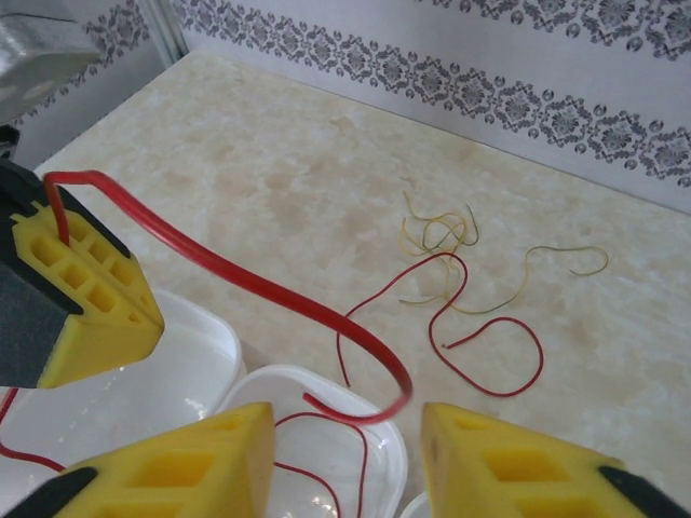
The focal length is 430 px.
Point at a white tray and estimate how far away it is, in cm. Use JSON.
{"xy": [70, 423], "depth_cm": 41.8}
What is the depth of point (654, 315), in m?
0.447
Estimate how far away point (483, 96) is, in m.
0.551
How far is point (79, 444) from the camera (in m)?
0.410
